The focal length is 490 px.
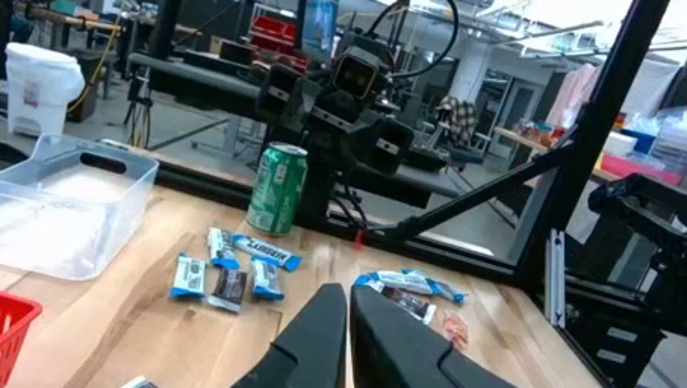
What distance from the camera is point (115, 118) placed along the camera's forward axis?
3.992 meters

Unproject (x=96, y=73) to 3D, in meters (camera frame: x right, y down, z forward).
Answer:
(-2.030, -0.987, 3.903)

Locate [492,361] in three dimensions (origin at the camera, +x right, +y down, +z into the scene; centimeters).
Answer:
(15.7, 17.8, 52.4)

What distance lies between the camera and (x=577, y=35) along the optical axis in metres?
4.345

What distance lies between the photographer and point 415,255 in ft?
2.542

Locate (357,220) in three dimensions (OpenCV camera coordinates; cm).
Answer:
(2.1, 4.3, 78.0)

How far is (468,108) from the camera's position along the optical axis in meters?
4.211

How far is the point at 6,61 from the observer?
3220 millimetres

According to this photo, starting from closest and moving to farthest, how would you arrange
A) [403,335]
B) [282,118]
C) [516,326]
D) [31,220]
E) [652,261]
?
[403,335] < [31,220] < [282,118] < [516,326] < [652,261]

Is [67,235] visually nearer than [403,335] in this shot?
No

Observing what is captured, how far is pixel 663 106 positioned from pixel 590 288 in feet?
8.347

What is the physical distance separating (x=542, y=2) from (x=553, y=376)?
445.6cm

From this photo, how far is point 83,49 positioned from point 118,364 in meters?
4.572

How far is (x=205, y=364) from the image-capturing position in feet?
1.219

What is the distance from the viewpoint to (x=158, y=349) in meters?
0.370

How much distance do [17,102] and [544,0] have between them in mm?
4261

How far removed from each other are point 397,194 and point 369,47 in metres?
0.498

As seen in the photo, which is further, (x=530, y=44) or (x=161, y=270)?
(x=530, y=44)

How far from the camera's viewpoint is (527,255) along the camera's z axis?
0.785 metres

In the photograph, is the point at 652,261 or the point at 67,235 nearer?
the point at 67,235

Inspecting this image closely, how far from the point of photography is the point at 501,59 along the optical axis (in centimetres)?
441.8

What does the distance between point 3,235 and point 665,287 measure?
0.921 metres

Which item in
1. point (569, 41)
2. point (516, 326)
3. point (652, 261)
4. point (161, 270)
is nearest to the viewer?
point (161, 270)
